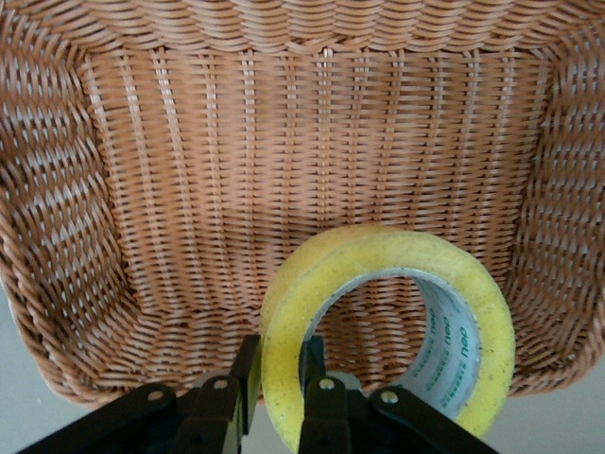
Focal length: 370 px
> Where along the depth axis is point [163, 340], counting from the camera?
Roughly 252 mm.
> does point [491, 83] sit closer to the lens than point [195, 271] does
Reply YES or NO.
YES.
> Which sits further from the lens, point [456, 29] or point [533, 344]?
Point [533, 344].
